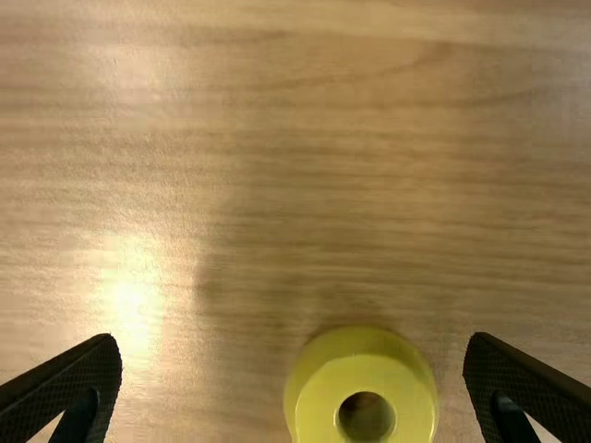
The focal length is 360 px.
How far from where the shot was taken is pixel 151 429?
0.428 ft

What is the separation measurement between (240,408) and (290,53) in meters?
0.124

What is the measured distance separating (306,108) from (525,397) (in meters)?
0.096

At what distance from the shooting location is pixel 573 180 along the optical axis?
11.8 cm

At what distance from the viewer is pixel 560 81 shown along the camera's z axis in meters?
0.115

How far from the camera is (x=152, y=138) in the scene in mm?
120

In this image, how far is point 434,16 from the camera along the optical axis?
0.373 feet

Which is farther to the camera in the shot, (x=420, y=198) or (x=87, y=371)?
(x=420, y=198)

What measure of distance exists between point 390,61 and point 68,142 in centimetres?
11.1

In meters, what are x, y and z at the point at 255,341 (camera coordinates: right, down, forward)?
(-0.012, 0.042, 0.126)

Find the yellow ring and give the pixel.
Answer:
(319, 402)

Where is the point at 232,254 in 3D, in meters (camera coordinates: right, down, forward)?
(-0.020, 0.011, 0.123)

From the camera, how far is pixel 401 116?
0.117 metres

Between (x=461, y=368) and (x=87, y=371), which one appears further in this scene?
(x=461, y=368)

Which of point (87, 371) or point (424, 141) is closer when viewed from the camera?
point (87, 371)

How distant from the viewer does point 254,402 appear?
0.128 meters

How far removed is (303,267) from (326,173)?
0.033 meters

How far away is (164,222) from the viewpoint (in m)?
0.123
